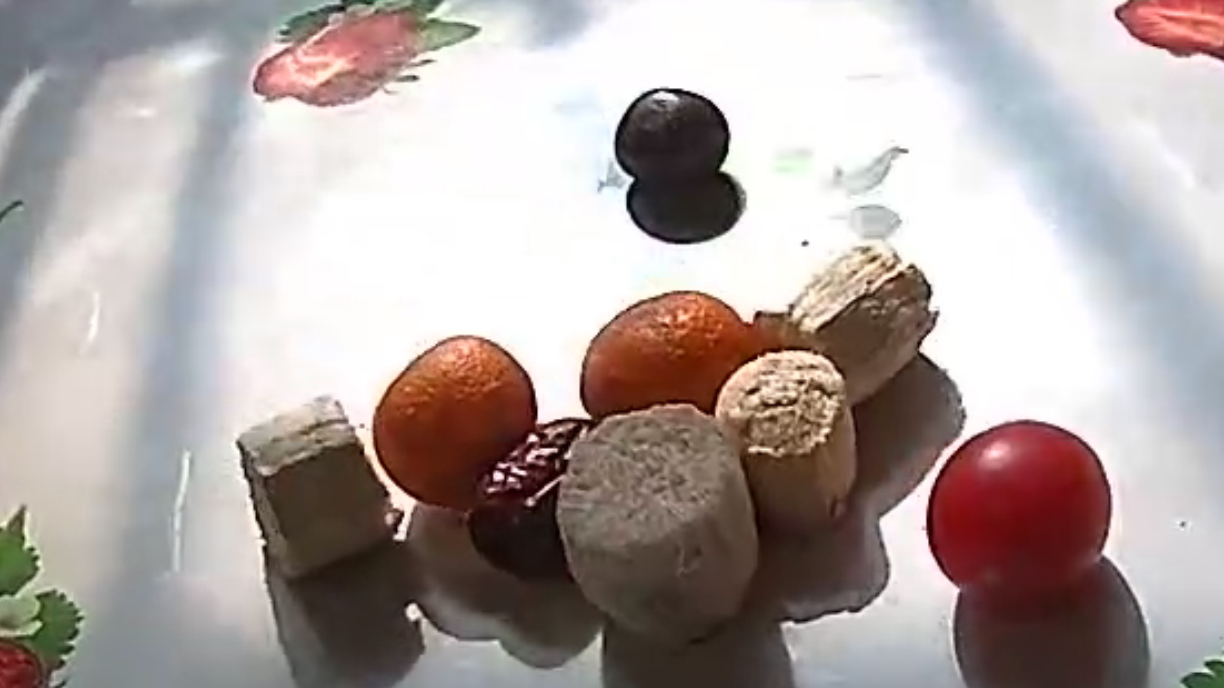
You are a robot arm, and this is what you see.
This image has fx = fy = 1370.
To fit around the small red tomato at pixel (1014, 518), the fingers should spread 3 centimetres.
In this image, the depth of the small red tomato at pixel (1014, 518) is roughly 21 centimetres.
